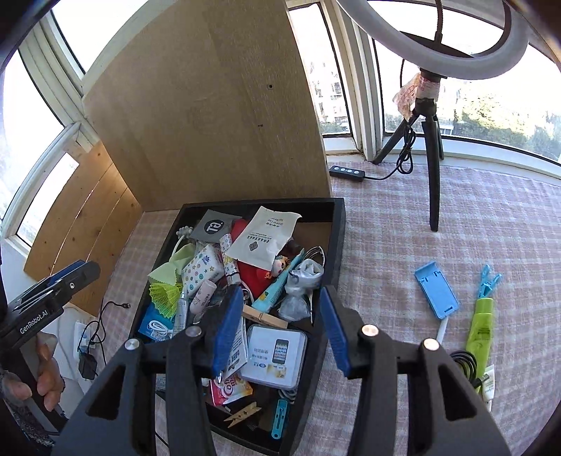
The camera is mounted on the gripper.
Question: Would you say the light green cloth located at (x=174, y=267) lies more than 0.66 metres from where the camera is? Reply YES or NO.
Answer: NO

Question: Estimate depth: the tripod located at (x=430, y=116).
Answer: 0.199 metres

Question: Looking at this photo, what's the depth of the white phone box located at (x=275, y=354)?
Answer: 0.204 metres

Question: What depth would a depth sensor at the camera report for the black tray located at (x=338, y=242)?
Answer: 0.267 metres

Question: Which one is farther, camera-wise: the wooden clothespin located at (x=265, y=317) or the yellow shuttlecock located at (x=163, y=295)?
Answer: the yellow shuttlecock

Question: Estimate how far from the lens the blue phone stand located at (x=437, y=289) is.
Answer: 0.219 metres

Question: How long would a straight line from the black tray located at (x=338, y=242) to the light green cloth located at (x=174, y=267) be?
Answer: 0.250 metres

